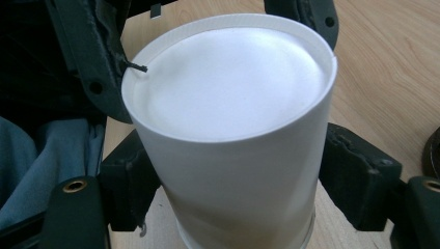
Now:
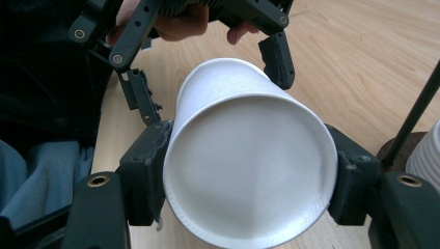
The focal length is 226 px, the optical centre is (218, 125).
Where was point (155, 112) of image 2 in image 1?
moved
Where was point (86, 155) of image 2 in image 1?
[95, 132]
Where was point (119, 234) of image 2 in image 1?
on the gripper
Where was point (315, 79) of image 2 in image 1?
[351, 46]
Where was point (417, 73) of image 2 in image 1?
out of view
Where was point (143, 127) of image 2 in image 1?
hidden
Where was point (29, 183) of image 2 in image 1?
[37, 163]
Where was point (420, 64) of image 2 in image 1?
out of view
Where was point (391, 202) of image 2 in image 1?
on the gripper
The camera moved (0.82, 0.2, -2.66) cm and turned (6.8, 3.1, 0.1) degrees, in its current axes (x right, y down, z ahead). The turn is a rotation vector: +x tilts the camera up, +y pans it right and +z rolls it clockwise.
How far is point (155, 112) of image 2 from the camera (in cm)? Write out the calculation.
In image 1: it moved, so can't triangulate
Depth ≈ 15.1 cm
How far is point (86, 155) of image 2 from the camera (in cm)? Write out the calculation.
In image 1: (95, 132)
Lens distortion: small
With the camera's turn undone = (95, 132) rotated by (-6.8, -3.1, -0.1) degrees = (77, 160)
Disparity in x = 77 - 86 = -9 px, too small to triangulate
Depth ≈ 30.2 cm
